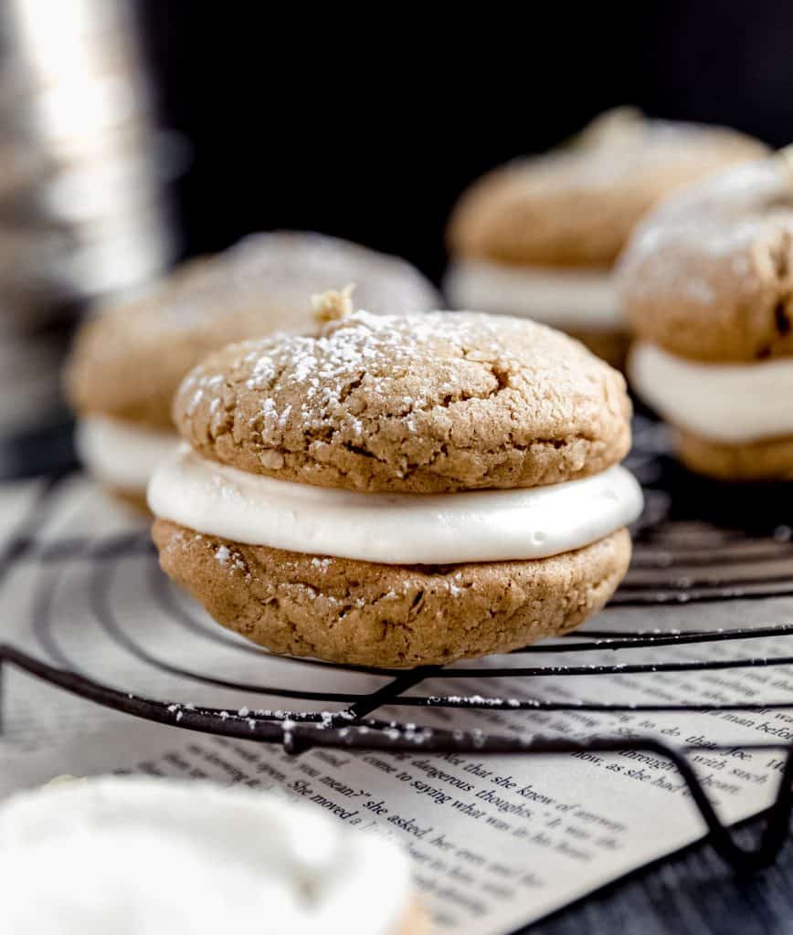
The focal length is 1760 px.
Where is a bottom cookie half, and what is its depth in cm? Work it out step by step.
Pixel: (389, 598)
Endpoints: (161, 565), (602, 606)
Apparent span = sqrt((602 - 161)^2 + (606 - 565)^2) = 443 px
Actual span: about 6.3 cm
Depth = focal length * actual span / apparent span = 1760 * 6.3 / 443 = 25.0 cm
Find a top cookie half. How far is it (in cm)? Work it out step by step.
Pixel: (409, 405)
Endpoints: (174, 402), (627, 405)
Apparent span = sqrt((627 - 174)^2 + (405 - 402)^2) = 453 px
Actual span: about 6.4 cm
Depth = focal length * actual span / apparent span = 1760 * 6.4 / 453 = 24.9 cm
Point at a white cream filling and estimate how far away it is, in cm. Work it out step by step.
Pixel: (392, 516)
Endpoints: (149, 505), (631, 520)
Apparent span = sqrt((631 - 149)^2 + (520 - 505)^2) = 482 px
Actual span: about 6.8 cm
Depth = focal length * actual span / apparent span = 1760 * 6.8 / 482 = 24.8 cm
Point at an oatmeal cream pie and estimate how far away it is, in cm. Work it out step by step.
Pixel: (399, 488)
Endpoints: (149, 499), (631, 477)
Apparent span = sqrt((631 - 149)^2 + (499 - 477)^2) = 483 px
Actual span: about 6.8 cm
Depth = focal length * actual span / apparent span = 1760 * 6.8 / 483 = 24.8 cm
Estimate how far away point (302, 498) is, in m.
0.250
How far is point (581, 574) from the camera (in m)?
0.253
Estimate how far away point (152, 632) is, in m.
0.323
